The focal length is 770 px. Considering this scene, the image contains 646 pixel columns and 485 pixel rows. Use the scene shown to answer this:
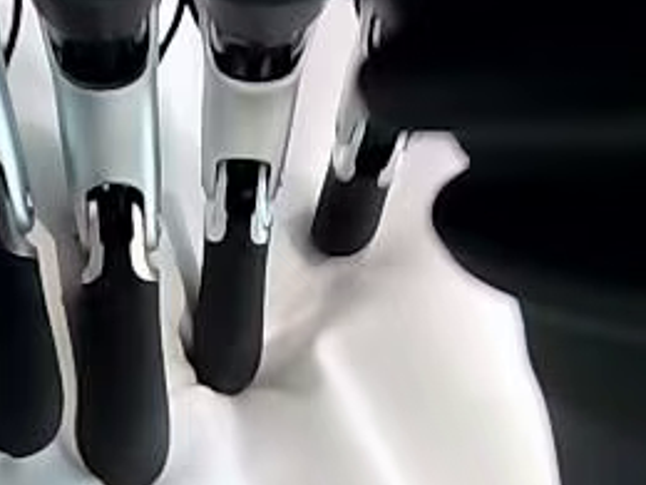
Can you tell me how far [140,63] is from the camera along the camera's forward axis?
0.391ft

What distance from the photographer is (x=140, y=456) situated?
0.124 metres

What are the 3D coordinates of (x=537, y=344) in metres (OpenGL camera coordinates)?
(0.017, -0.008, -0.066)

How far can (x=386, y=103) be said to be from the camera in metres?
0.068

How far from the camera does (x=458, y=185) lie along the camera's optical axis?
0.228 feet

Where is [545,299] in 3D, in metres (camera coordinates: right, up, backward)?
(0.016, -0.005, -0.061)

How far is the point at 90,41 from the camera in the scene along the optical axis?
0.110m

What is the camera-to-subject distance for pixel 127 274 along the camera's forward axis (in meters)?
0.128

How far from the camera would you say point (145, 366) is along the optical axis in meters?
0.127

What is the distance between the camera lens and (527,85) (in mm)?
58

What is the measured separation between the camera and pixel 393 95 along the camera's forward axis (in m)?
0.067

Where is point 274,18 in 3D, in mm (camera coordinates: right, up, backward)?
(-7, 29, -110)
